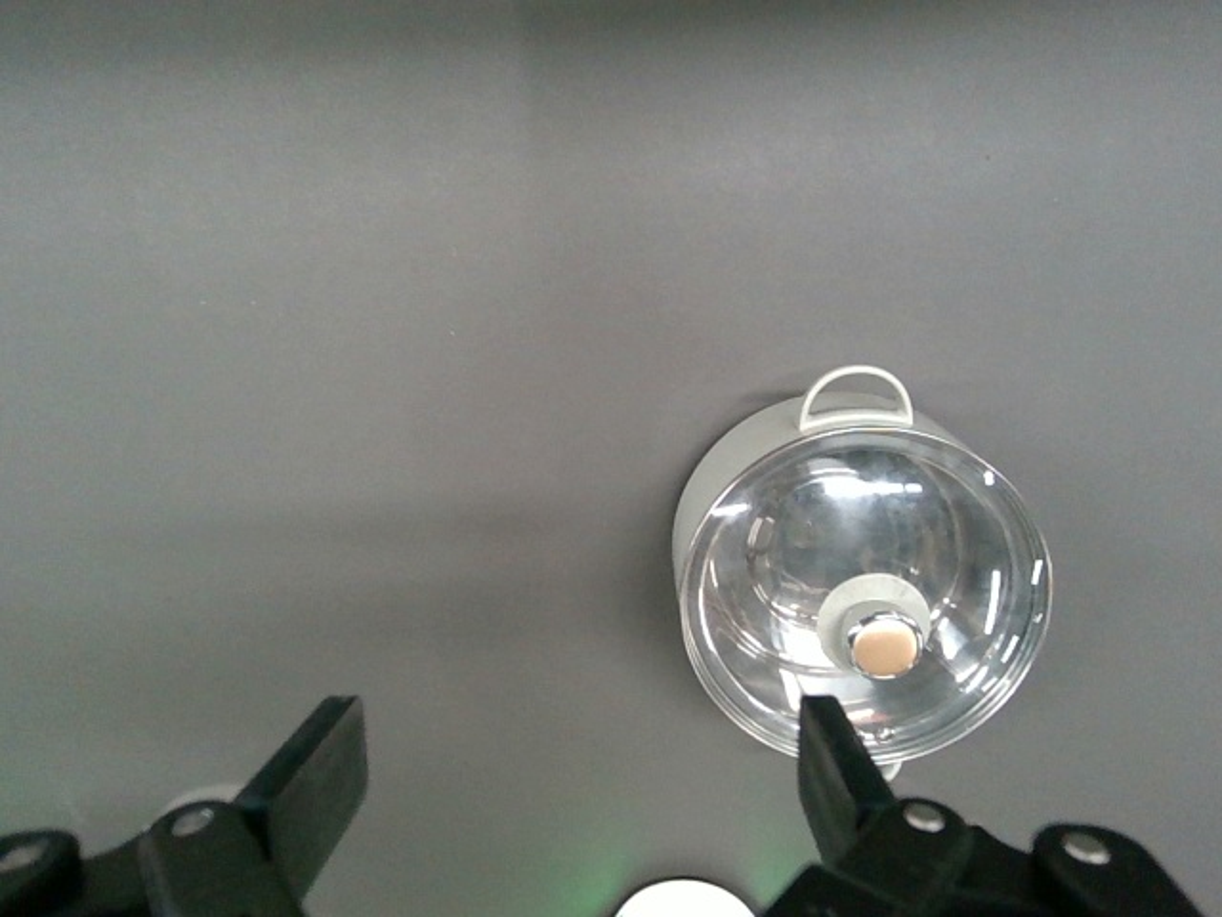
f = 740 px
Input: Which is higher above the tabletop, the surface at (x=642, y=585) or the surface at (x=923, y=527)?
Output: the surface at (x=923, y=527)
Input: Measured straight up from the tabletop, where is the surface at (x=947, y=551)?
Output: approximately 6.2 centimetres
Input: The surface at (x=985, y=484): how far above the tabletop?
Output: approximately 12.2 centimetres
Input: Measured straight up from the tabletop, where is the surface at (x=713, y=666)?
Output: approximately 12.8 centimetres
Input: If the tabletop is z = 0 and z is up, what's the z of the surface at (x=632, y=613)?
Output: approximately 0.0 centimetres
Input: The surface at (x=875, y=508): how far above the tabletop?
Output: approximately 2.6 centimetres
